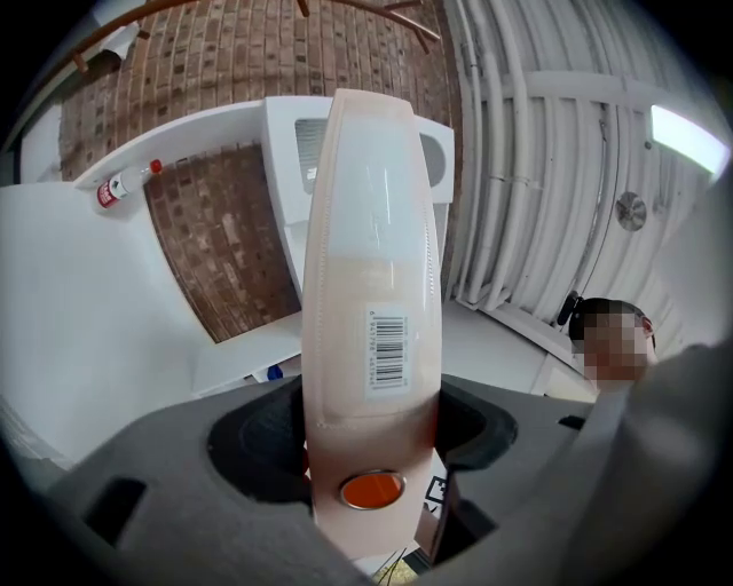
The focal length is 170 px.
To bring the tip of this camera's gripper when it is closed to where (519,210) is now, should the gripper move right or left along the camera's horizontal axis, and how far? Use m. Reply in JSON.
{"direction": "right", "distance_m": 0.964}

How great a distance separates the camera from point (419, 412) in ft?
0.198

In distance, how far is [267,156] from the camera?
32.3 cm

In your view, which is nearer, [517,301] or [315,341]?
[315,341]

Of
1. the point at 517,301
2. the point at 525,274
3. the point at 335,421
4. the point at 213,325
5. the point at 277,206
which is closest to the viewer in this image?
the point at 335,421

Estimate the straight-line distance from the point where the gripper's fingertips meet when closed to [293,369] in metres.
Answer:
0.851

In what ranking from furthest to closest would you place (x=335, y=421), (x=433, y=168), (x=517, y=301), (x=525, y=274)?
(x=517, y=301) → (x=525, y=274) → (x=433, y=168) → (x=335, y=421)

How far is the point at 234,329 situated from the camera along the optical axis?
0.694 metres

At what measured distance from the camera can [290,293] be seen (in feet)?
2.578

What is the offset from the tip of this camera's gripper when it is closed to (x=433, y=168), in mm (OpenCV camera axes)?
(231, -494, 410)

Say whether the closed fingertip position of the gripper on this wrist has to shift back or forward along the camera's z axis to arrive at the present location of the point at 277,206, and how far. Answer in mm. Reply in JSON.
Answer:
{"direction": "forward", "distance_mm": 258}

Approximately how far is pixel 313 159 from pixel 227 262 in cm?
52.8

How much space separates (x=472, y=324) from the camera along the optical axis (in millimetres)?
1479

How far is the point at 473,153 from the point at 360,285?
5.035 ft

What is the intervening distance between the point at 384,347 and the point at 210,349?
0.872 m

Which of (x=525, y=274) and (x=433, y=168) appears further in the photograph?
(x=525, y=274)

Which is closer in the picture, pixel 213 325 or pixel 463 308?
pixel 213 325

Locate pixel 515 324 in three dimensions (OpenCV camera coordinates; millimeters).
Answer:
(1336, 297, 1252)

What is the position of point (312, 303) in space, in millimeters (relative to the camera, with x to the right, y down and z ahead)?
(-21, 5, 64)

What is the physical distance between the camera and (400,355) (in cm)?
6.2

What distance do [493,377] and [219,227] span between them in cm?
180.8

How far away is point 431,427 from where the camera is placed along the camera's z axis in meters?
0.061

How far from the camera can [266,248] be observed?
64.2 cm

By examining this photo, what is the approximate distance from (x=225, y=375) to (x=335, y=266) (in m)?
0.696

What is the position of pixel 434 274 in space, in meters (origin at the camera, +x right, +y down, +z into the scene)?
(0.031, -0.008, 0.076)

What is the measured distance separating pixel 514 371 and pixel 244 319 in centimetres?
182.6

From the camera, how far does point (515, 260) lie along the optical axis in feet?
4.133
